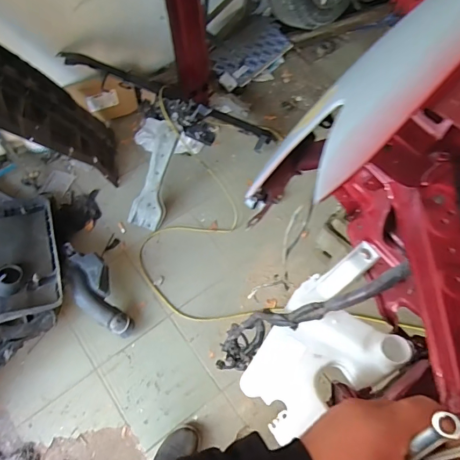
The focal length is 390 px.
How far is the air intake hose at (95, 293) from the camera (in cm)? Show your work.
Edges: (70, 243), (113, 333)
True size ≈ 35.5 cm
Apparent size = √((113 − 70)² + (333 − 243)²) = 100 px
Depth = focal length × true size / apparent size = 390 × 35.5 / 100 = 138.4 cm
